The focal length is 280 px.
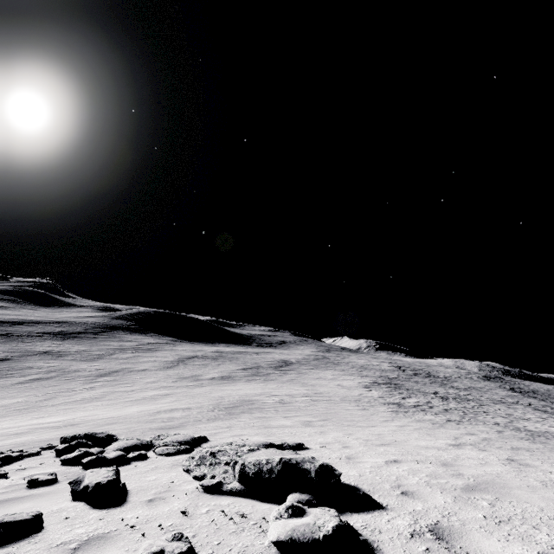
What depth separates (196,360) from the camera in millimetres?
51219

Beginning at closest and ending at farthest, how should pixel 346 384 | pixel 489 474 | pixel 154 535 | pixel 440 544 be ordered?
pixel 440 544, pixel 154 535, pixel 489 474, pixel 346 384

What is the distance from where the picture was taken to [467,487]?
4852 millimetres

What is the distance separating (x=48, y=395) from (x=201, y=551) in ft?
110

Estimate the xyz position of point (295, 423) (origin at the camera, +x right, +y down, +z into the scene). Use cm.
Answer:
(89, 701, 1323)

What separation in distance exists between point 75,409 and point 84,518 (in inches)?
863

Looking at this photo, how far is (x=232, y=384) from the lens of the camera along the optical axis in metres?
31.8

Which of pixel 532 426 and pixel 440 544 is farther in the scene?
pixel 532 426

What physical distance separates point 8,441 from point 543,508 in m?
17.6

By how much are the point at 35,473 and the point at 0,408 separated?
24.4 meters

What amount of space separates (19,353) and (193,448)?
59400 millimetres

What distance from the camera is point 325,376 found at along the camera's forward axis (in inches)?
1697

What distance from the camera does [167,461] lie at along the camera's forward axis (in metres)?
7.08

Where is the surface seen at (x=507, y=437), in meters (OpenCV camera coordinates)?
(9.36, 6.51, 11.23)

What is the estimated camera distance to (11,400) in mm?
25812

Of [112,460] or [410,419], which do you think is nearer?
[112,460]

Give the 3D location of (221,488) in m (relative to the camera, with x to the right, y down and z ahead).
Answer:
(-0.98, 3.72, 4.87)

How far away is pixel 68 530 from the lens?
3.66 meters

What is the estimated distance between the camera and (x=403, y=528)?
345 centimetres

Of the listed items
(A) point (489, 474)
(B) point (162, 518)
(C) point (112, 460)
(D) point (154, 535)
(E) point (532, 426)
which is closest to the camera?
(D) point (154, 535)

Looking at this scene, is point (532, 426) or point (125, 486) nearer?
point (125, 486)

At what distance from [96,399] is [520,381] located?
90.8 meters

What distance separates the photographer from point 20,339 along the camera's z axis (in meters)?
58.7
